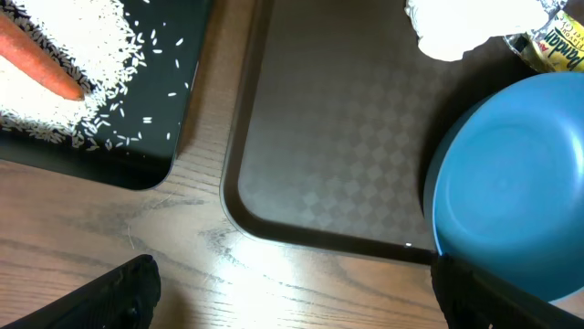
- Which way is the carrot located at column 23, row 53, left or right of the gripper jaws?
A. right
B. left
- B
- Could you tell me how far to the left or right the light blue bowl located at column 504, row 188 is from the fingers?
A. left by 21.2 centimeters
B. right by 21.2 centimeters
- B
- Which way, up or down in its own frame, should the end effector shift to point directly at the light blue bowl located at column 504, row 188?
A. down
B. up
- A
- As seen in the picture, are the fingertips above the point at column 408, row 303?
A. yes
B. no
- A
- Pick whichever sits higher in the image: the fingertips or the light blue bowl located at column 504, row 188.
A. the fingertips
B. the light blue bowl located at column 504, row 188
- B
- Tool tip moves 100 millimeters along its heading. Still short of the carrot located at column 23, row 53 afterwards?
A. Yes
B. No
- A
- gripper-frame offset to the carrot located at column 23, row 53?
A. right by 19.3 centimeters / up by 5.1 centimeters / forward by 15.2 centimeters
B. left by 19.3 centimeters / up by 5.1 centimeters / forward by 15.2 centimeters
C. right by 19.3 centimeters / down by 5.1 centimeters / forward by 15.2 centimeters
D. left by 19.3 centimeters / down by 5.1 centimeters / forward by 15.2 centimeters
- B
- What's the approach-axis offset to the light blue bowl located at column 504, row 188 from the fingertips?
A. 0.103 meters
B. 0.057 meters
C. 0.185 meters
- C
